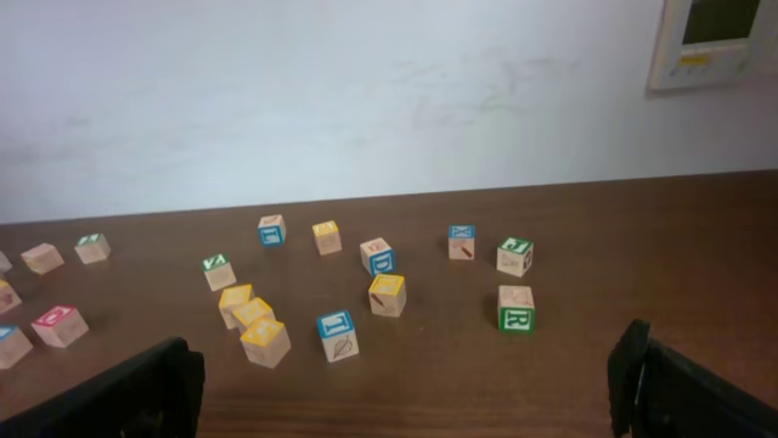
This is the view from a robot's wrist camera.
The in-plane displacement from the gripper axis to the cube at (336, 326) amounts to 4.7 cm to the left and 17.2 cm down.
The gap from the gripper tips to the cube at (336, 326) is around 28.2 cm.
